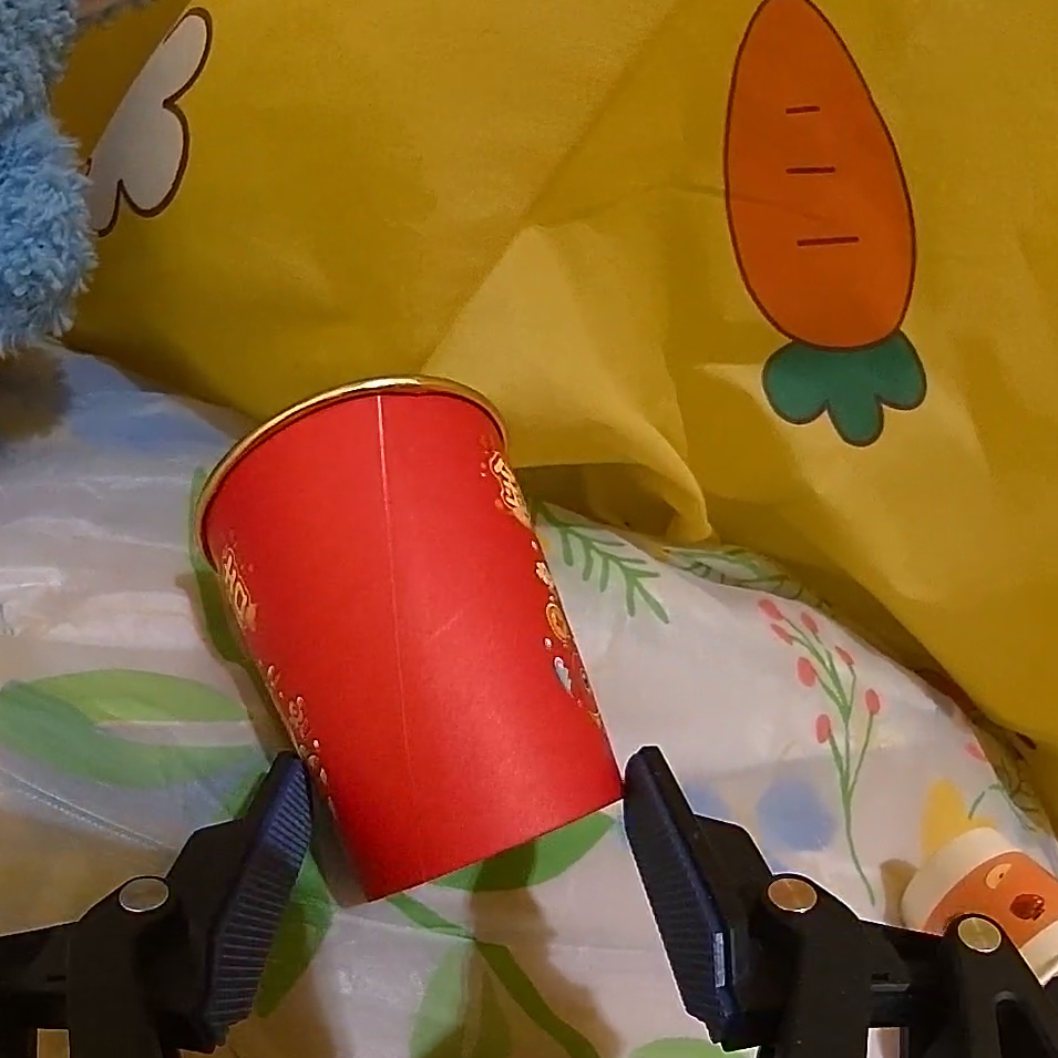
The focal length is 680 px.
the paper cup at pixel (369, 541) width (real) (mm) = 53
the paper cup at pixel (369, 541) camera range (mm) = 108
